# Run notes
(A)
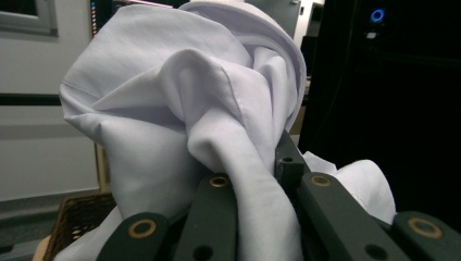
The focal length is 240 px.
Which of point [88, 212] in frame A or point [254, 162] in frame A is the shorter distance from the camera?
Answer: Point [254, 162] in frame A
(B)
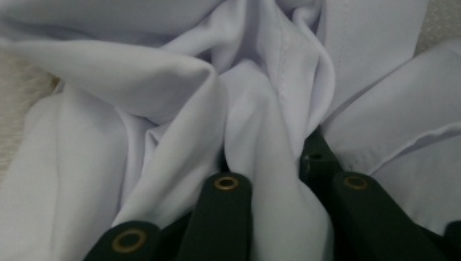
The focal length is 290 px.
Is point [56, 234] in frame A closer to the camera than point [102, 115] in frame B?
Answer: No
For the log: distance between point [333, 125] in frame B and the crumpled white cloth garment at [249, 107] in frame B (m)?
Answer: 0.042 m
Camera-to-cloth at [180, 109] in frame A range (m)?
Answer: 0.098 m
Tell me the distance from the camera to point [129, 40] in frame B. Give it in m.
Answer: 0.108 m
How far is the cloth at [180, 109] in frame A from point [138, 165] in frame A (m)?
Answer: 0.028 m
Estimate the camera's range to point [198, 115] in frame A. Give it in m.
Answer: 0.097 m
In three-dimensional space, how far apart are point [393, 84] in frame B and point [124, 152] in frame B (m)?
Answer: 0.112 m
